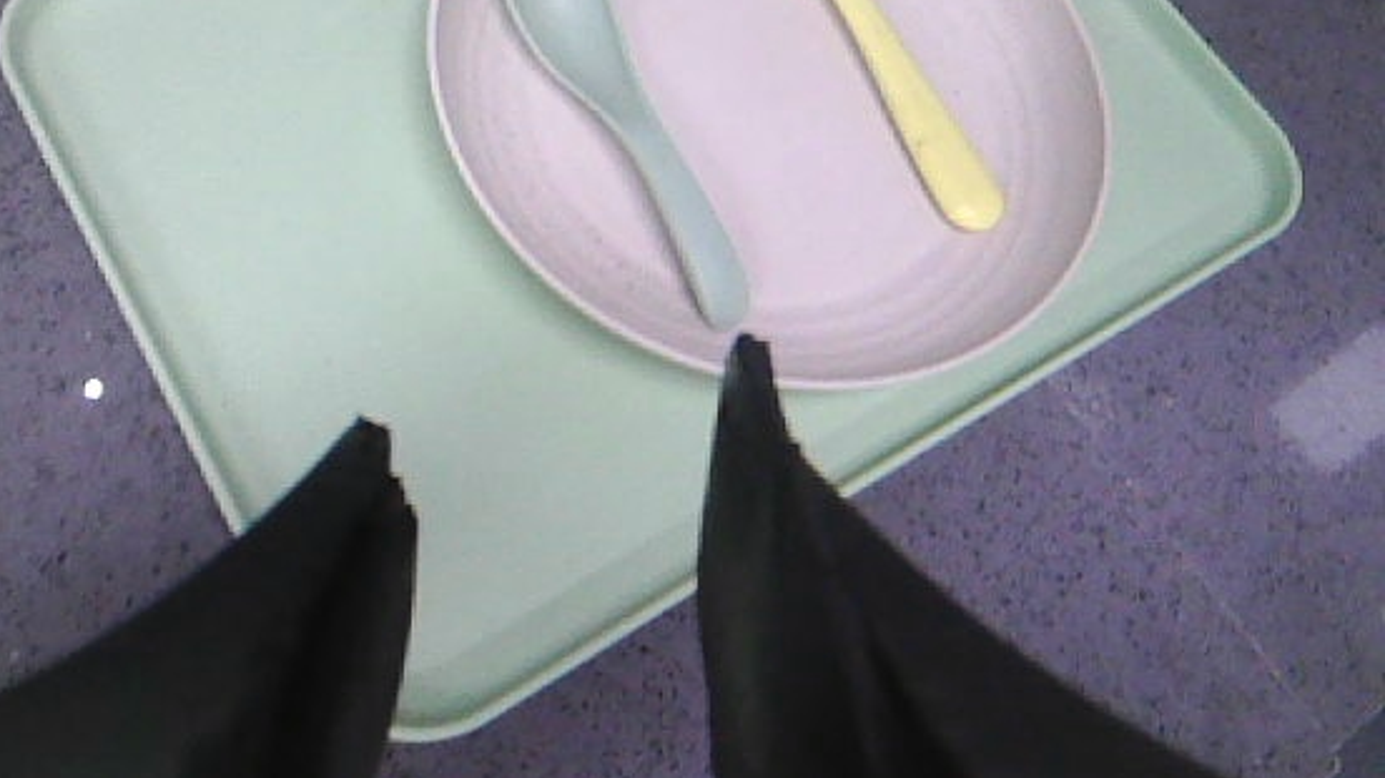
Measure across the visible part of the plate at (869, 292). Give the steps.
Real size ~ 22.9 cm
Edge pixels: (430, 29), (1107, 152)
Apparent size = sqrt((1107 - 430)**2 + (152 - 29)**2) = 688 px
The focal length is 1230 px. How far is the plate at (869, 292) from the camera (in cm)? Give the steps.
Depth = focal length * real size / apparent size = 1230 * 22.9 / 688 = 40.9 cm
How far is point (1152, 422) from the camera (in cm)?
40.0
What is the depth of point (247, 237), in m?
0.371
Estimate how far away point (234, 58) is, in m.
0.398
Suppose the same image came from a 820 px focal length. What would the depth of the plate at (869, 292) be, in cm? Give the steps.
Depth = focal length * real size / apparent size = 820 * 22.9 / 688 = 27.3 cm
